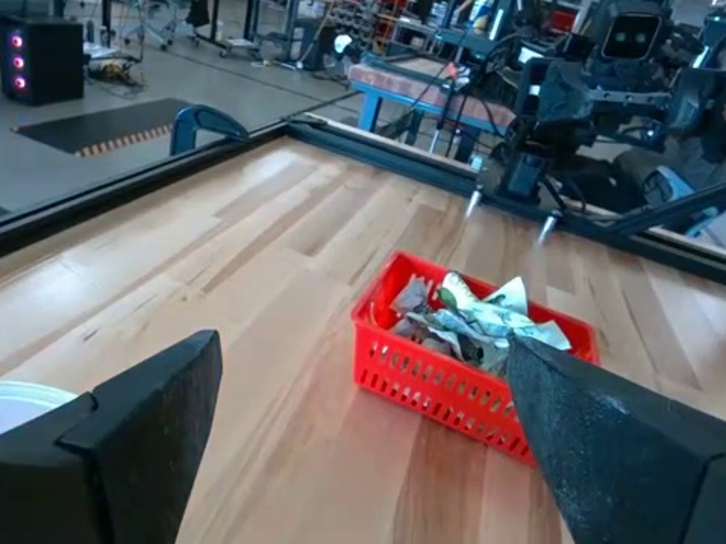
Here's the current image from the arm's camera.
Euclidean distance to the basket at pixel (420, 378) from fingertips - 20 centimetres.
